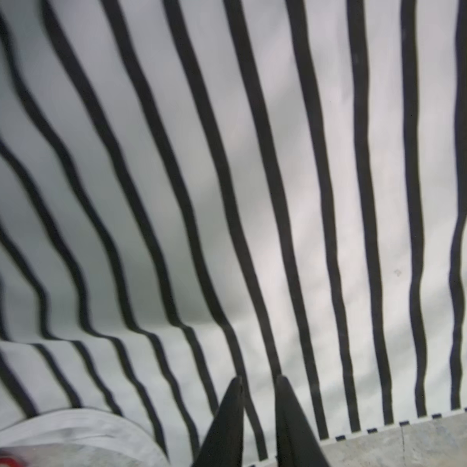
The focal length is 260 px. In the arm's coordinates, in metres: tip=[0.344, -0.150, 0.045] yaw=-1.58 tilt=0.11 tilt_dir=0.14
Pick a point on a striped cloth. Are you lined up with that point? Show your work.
Striped cloth: at (326, 192)
Where the gripper would land: (256, 322)
Offset right in the image: about 0.028 m
Offset up in the image: about 0.059 m
Image right, in the arm's axes = (cos(yaw), sin(yaw)) = (cos(-1.58), sin(-1.58)) = (-0.009, -1.000)
Image up, in the arm's axes = (-sin(yaw), cos(yaw)) = (1.000, -0.009)
Move = offset right * image right + offset up * image up = 0.028 * (-0.009, -1.000) + 0.059 * (1.000, -0.009) = (0.059, -0.029) m
Goal = tip + move = (0.344, -0.150) + (0.059, -0.029) = (0.403, -0.179) m
Distance to move = sqrt(0.059^2 + (-0.029)^2) = 0.066 m
Lined up (within 0.02 m)? 0.066 >= 0.02, so no
